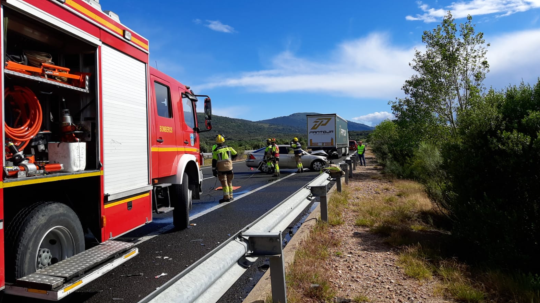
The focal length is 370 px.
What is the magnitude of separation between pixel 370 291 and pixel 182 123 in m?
4.48

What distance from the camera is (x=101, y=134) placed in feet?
13.1

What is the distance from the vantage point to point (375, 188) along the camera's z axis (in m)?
11.6

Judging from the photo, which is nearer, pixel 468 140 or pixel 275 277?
pixel 275 277

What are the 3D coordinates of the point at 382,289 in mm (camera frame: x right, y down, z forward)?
(1103, 1355, 3578)

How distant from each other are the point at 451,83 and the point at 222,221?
10.4 meters

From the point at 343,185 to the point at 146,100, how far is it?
7509 mm

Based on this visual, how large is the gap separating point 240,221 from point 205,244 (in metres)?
1.70

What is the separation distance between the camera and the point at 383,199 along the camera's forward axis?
29.2 feet

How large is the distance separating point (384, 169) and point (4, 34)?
16.6 meters

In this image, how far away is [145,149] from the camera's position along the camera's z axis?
16.5 feet

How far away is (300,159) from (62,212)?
1583cm

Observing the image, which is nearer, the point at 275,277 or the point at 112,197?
the point at 275,277

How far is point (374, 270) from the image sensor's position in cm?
412

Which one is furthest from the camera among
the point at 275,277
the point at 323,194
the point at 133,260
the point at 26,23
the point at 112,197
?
the point at 323,194

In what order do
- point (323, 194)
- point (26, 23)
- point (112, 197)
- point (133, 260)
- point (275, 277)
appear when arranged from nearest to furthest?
point (275, 277) → point (26, 23) → point (112, 197) → point (133, 260) → point (323, 194)

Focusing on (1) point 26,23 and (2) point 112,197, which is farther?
(2) point 112,197

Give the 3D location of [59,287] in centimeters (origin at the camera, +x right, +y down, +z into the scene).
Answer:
(-161, 104, 282)

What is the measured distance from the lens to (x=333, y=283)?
3.72 meters

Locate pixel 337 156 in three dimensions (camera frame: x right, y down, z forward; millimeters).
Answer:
(5003, 408, 27092)

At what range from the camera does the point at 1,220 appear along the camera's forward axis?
268cm

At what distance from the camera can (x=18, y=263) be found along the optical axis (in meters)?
2.88

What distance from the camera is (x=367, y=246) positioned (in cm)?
505
